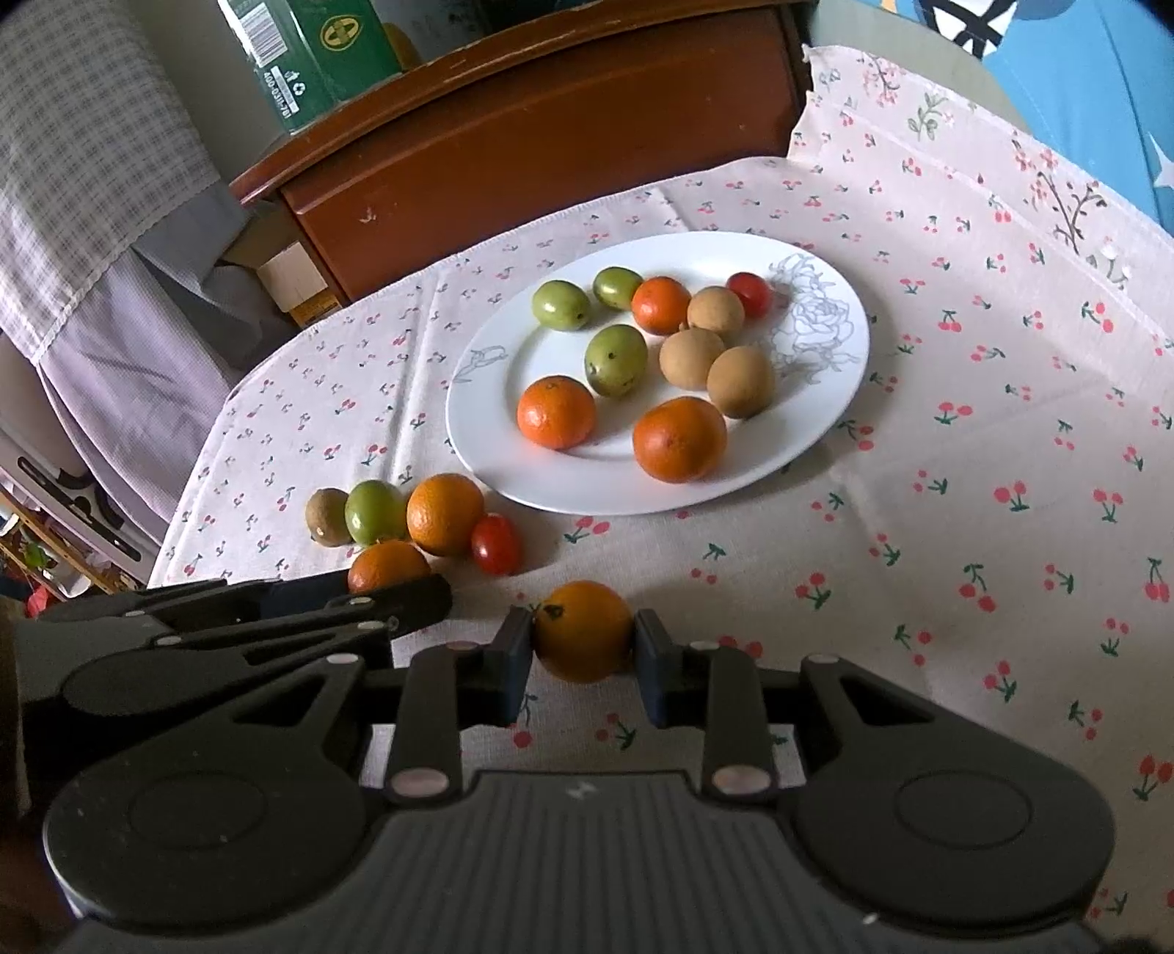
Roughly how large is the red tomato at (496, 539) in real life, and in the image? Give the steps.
Physical size ≈ 2.3 cm
Opposite edges: (496, 514), (496, 575)
Size in pixels = 575 - 514 = 61 px
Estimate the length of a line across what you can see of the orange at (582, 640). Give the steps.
Physical size ≈ 2.7 cm
Opposite edges: (580, 682), (586, 581)
Size in pixels = sqrt((586 - 580)^2 + (682 - 581)^2) = 101 px
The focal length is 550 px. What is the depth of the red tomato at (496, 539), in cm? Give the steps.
Depth = focal length * physical size / size in pixels = 550 * 2.3 / 61 = 20.7 cm
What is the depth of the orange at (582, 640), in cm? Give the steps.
Depth = focal length * physical size / size in pixels = 550 * 2.7 / 101 = 14.7 cm
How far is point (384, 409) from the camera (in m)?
0.315
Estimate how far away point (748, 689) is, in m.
0.079
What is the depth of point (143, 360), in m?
0.484
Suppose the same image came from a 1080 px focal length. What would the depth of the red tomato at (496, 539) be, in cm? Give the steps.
Depth = focal length * physical size / size in pixels = 1080 * 2.3 / 61 = 40.7 cm
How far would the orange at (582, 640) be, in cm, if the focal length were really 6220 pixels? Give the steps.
Depth = focal length * physical size / size in pixels = 6220 * 2.7 / 101 = 166.3 cm
